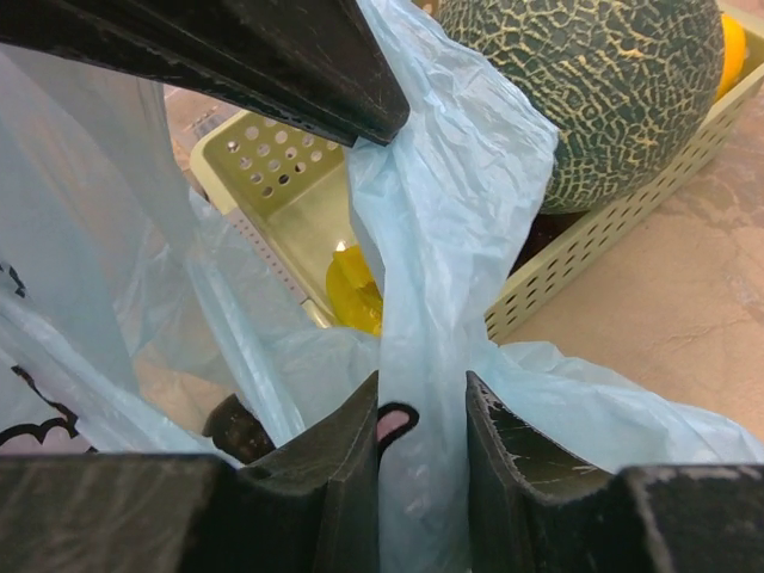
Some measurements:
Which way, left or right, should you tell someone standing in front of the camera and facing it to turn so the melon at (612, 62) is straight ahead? left
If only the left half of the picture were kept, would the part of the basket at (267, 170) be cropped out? no
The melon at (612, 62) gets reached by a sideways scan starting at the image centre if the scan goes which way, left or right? right
